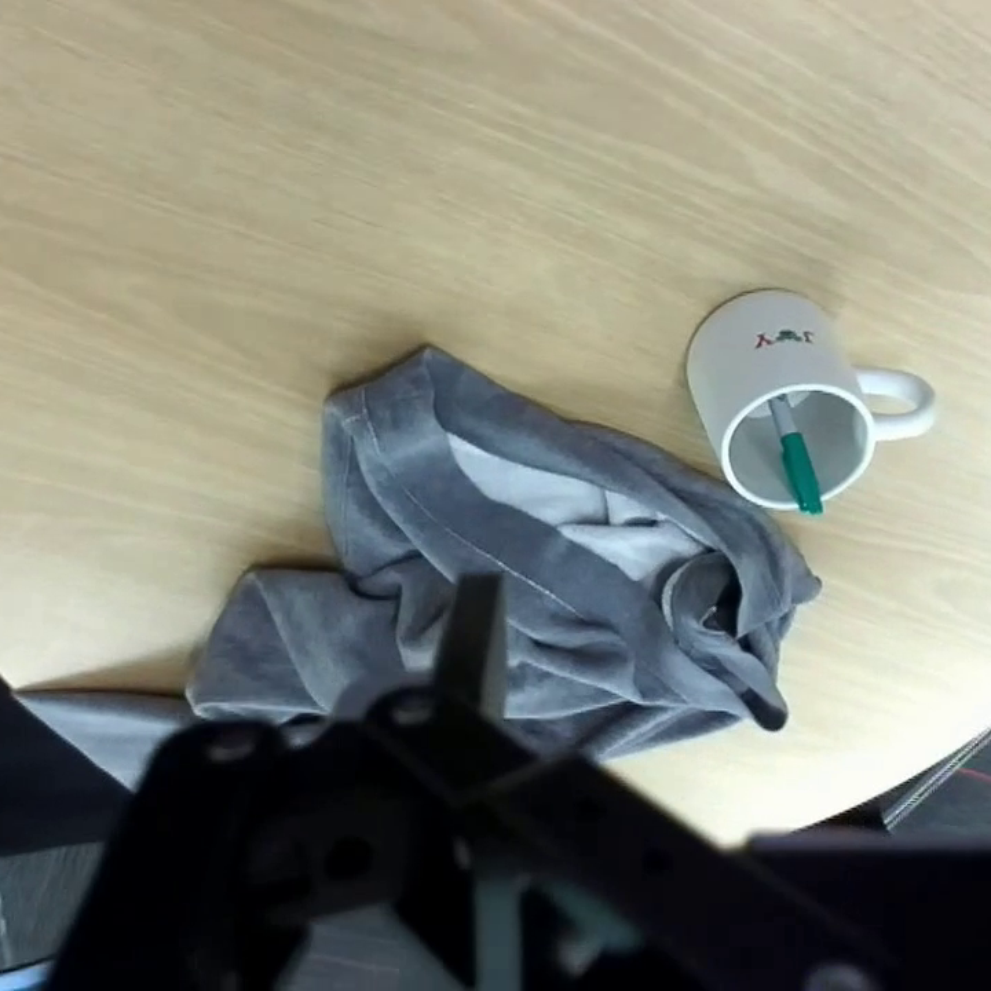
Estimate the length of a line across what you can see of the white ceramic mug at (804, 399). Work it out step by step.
Actual size ≈ 13.1 cm
Opposite edges: (734, 298), (859, 476)
Apparent size = √((859 - 734)² + (476 - 298)²) = 218 px
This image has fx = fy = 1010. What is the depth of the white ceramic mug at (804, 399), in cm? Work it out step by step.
Distance from the camera = focal length · actual size / apparent size = 1010 · 13.1 / 218 = 60.7 cm
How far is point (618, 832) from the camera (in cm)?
8.8
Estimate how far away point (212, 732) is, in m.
0.106
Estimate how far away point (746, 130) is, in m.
0.563
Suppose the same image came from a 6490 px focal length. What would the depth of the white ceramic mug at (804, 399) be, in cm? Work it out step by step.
Distance from the camera = focal length · actual size / apparent size = 6490 · 13.1 / 218 = 390.0 cm
